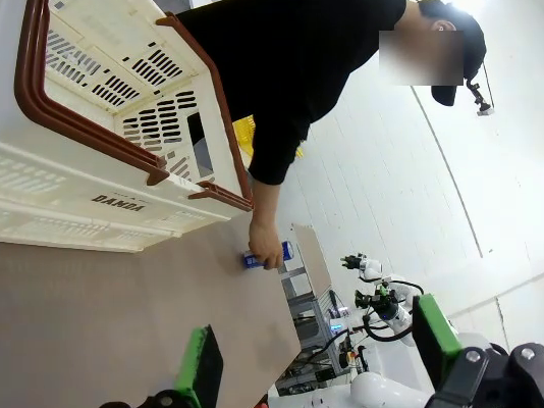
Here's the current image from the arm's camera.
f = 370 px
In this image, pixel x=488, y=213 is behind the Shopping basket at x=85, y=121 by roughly 12.9 ft.
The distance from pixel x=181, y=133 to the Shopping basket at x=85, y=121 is 1.2 ft.
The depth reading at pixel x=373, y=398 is 3.0 ft.
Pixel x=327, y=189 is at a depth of 16.4 ft.
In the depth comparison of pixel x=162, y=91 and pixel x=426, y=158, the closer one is pixel x=162, y=91.
